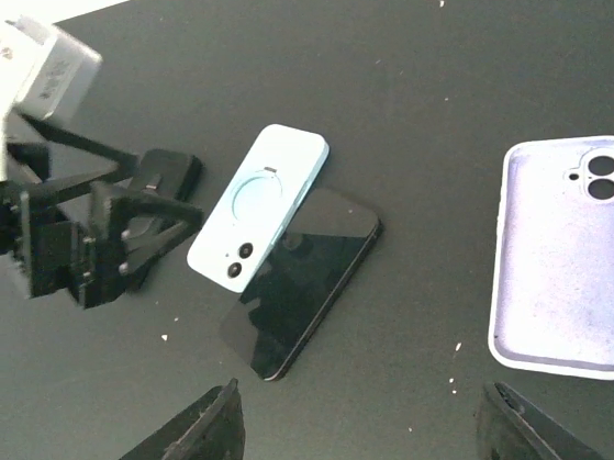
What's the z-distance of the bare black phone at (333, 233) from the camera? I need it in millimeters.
About 332 mm from the camera.
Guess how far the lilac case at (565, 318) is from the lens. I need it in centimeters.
It's about 24.7 cm away.
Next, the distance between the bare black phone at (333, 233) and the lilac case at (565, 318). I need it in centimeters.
Best guess: 16.9 cm.
